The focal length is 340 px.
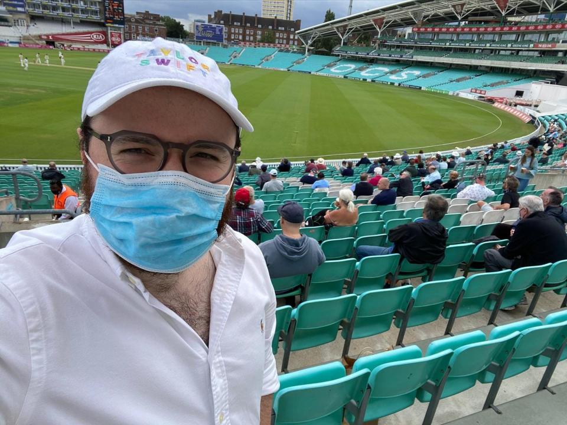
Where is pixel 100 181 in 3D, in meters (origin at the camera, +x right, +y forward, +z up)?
(-0.59, 1.10, 0.10)

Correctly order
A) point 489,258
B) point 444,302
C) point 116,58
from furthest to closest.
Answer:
point 489,258
point 444,302
point 116,58

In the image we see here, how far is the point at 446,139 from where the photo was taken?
23391 millimetres

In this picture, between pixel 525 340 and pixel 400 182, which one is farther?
pixel 400 182

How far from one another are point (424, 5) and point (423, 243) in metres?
61.9

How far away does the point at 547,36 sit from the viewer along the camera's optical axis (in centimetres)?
4922

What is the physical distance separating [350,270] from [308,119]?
21.9 metres

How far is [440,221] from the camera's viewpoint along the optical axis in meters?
6.41

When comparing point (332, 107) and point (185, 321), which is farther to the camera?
point (332, 107)

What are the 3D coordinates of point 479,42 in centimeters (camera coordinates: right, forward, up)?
(3252, 5641, 2812)

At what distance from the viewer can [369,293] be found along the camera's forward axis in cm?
333

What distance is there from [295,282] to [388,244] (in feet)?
7.74

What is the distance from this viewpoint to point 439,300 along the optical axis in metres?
3.79

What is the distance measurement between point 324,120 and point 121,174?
993 inches

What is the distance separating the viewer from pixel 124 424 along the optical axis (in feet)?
2.94

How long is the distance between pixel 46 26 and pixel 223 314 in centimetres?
10075

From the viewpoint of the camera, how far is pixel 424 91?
49094 millimetres

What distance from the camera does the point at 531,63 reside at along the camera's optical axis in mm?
46375

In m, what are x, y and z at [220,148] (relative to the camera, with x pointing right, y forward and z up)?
(-0.22, 1.16, 0.22)

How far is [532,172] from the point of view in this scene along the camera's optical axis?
915cm

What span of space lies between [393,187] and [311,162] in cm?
551

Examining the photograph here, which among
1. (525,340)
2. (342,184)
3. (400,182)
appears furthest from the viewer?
(342,184)

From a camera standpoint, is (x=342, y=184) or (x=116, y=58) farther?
(x=342, y=184)
